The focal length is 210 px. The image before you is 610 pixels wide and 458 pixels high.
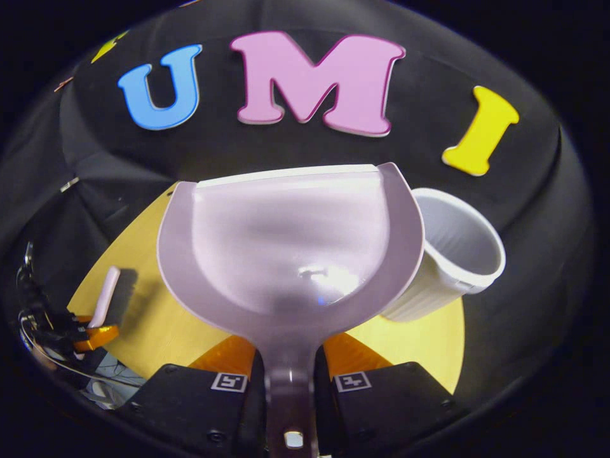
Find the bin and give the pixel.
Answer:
[450,261]

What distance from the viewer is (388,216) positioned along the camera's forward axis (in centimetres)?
16.4

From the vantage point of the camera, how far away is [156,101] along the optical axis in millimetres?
249

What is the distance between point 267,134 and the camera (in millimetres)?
358

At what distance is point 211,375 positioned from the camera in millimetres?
58

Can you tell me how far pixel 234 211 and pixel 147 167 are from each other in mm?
573

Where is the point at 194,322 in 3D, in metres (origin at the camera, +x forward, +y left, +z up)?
(0.349, 0.235, -0.231)

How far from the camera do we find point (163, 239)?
0.131 m

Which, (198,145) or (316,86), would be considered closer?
(316,86)

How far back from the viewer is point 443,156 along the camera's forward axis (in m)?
0.303

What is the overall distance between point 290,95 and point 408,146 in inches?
9.05

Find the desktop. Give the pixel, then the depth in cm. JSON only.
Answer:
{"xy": [154, 324], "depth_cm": 32.3}

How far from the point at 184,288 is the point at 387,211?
0.176 meters

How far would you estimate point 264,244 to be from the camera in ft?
0.546

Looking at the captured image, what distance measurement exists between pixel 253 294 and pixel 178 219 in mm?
99

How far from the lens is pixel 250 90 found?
252mm

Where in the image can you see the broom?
(105, 296)

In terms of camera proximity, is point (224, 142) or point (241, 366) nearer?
point (241, 366)

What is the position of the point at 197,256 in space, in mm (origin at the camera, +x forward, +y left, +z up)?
(157, 93, -26)

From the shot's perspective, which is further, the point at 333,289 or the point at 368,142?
the point at 368,142
